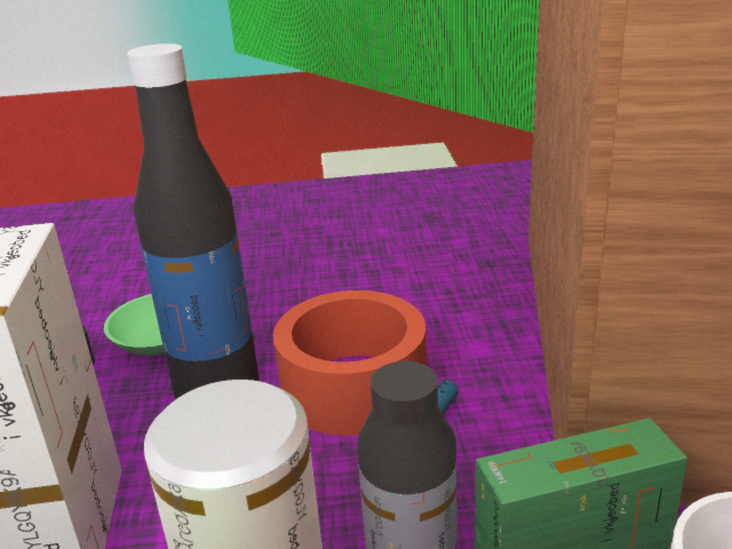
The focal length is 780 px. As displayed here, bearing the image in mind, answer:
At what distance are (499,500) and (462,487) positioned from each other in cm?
10.0

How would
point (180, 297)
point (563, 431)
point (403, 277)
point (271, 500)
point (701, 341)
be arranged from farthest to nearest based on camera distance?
point (403, 277) > point (180, 297) > point (563, 431) > point (701, 341) > point (271, 500)

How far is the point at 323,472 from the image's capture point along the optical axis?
461 mm

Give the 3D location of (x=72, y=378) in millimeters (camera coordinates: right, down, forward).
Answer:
(-149, 53, 395)

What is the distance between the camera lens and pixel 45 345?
0.360 m

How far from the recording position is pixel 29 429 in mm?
341

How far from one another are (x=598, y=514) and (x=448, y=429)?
0.268ft

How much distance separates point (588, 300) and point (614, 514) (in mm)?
101

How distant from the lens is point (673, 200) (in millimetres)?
340

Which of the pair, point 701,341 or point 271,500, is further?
point 701,341

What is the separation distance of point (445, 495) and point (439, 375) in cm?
18.4

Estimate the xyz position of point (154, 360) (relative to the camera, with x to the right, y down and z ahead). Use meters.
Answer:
(-0.156, 0.064, 0.575)

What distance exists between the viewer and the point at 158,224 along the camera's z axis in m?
0.456

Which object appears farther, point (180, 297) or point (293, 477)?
point (180, 297)

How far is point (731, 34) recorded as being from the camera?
0.999 feet

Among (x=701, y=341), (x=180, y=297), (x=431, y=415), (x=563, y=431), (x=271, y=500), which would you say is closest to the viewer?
(x=271, y=500)

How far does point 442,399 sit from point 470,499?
2.98 inches

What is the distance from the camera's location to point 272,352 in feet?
1.888

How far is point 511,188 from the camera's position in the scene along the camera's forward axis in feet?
2.697

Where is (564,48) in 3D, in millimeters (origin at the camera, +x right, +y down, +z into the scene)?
(112, -128, 440)

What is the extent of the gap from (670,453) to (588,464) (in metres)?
0.040

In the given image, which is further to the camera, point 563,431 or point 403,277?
point 403,277

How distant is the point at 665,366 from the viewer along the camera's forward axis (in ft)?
1.251
